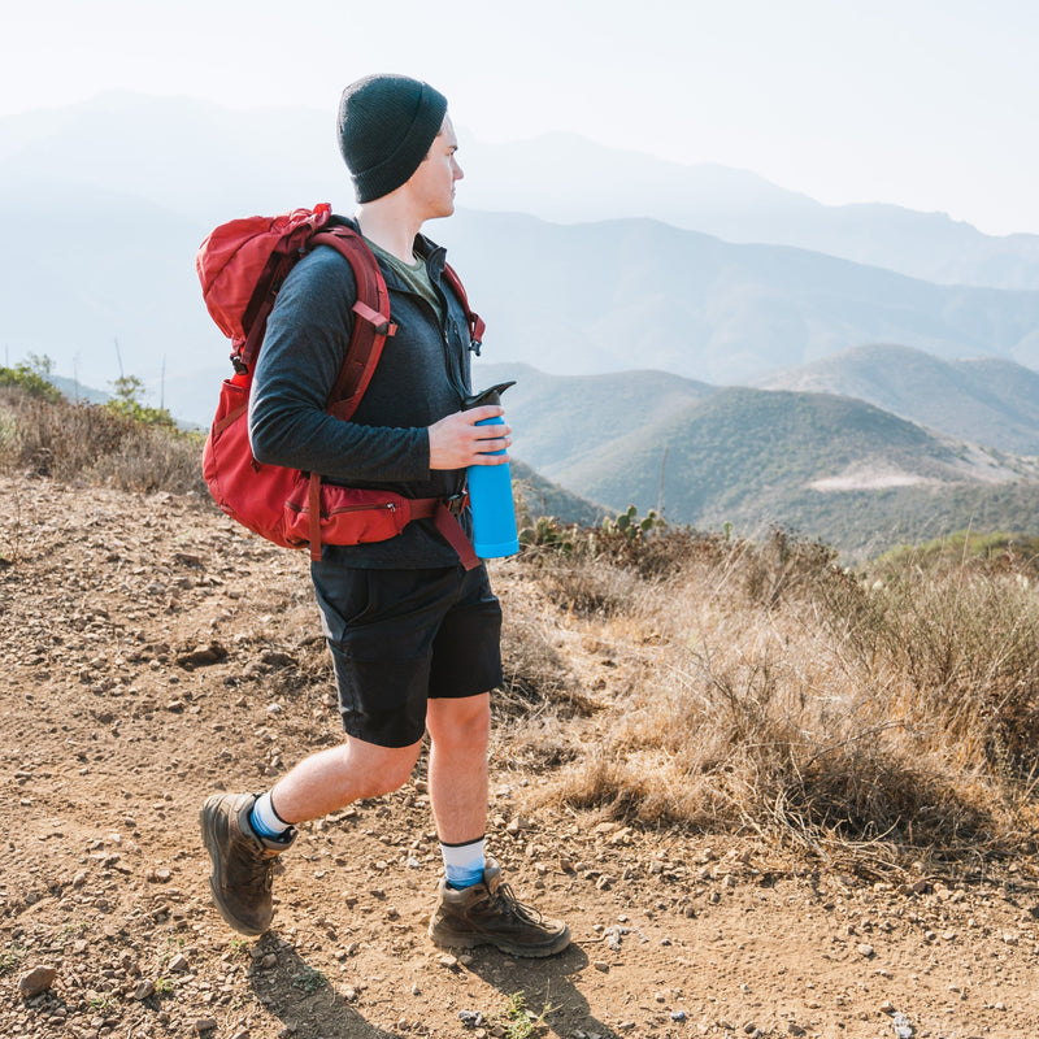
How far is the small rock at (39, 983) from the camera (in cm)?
182.2
